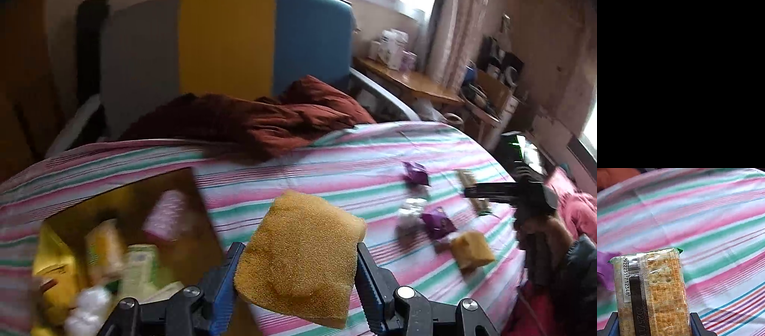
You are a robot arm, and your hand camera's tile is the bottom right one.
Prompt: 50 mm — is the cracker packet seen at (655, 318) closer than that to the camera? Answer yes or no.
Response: No

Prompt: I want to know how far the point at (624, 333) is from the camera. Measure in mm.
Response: 92 mm

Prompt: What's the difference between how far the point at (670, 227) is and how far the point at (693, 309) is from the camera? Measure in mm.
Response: 81 mm

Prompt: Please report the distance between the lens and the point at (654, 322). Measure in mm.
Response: 96 mm

